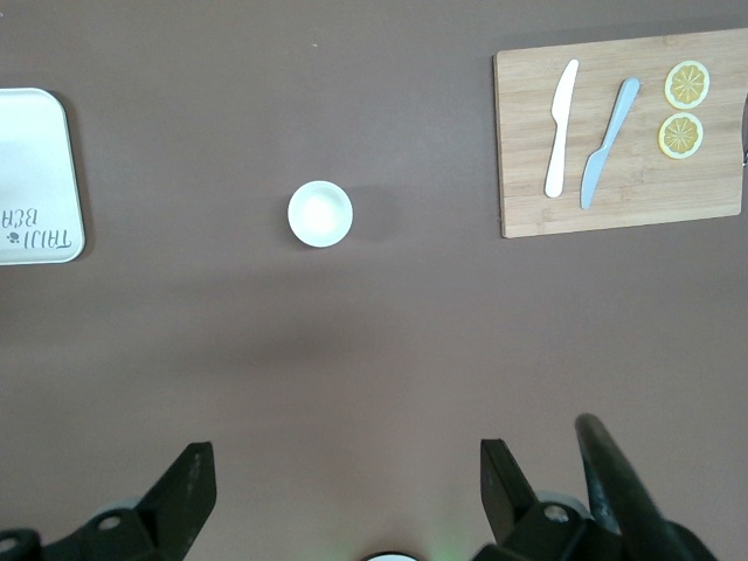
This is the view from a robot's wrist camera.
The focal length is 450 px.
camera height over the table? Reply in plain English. It's 24.4 inches up.
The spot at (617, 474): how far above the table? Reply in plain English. Its height is 20.2 inches.
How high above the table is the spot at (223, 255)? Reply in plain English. Its height is 0.0 inches.
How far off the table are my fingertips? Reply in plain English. I'd estimate 18.4 inches.
